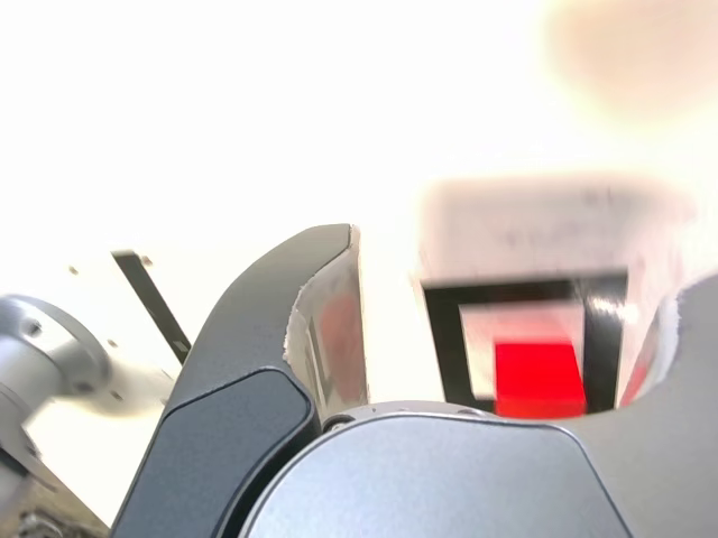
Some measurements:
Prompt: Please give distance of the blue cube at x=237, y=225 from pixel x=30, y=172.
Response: No blue cube in view

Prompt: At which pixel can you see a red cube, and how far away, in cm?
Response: x=536, y=379, 22 cm

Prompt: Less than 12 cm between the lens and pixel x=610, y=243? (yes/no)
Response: No

